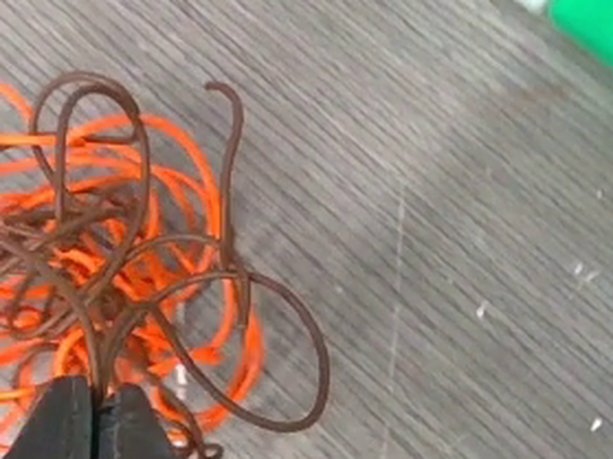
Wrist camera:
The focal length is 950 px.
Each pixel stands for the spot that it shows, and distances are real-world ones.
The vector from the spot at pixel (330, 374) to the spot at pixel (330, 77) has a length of three inches.
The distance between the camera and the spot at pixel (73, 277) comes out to nine inches.
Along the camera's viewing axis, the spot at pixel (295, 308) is nine inches out.
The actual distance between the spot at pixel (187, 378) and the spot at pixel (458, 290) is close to three inches.
